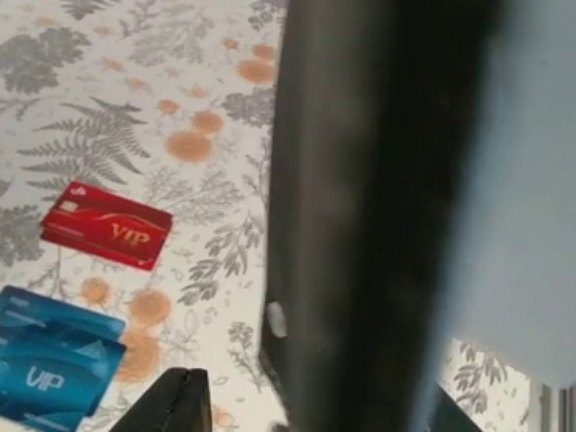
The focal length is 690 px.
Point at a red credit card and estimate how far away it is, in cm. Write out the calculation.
Position in the image: (98, 223)
Opposite edges: (53, 208), (164, 244)
Size in the image = sqrt((164 - 53)**2 + (244 - 208)**2) = 117 px
True size ~ 8.8 cm
Distance from the camera = focal length * true size / size in the image = 690 * 8.8 / 117 = 51.9 cm
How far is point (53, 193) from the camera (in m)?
0.531
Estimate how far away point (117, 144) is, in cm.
59.0
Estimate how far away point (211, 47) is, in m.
0.734
